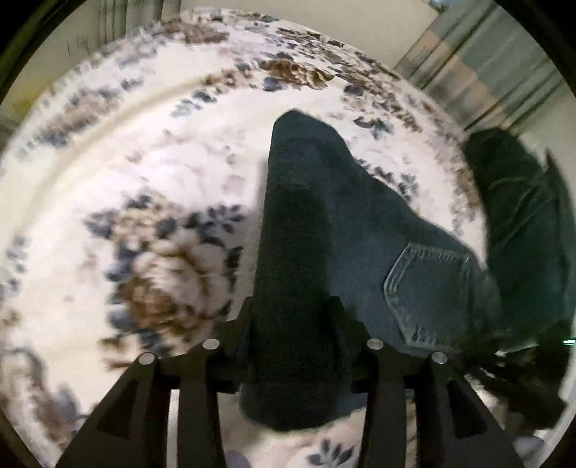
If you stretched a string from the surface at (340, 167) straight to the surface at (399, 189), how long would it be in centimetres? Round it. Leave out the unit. 24
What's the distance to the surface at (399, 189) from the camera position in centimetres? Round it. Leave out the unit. 35
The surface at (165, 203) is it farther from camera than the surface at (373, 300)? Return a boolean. true
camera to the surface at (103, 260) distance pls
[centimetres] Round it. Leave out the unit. 16
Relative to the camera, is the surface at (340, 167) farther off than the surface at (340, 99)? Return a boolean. false
